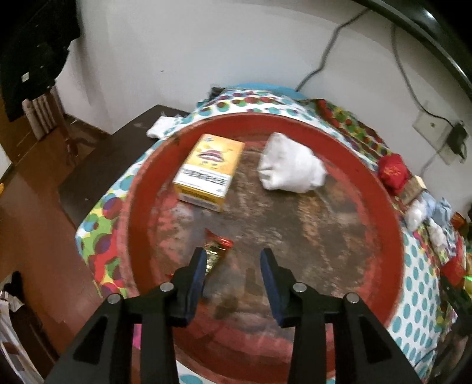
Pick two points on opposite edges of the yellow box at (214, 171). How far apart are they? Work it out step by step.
True size ≈ 5.3 cm
Edge pixels: (184, 161), (232, 178)
Size in the image = √((232 - 184)² + (178 - 161)²) = 51 px
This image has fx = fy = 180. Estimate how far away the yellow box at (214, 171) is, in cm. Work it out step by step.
Distance = focal length · true size / size in the image = 180 · 5.3 / 51 = 18.7 cm
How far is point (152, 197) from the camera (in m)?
0.182
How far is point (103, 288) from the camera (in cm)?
13.0
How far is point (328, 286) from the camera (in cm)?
15.6
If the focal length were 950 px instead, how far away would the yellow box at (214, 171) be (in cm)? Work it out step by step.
Distance = focal length · true size / size in the image = 950 · 5.3 / 51 = 98.7 cm
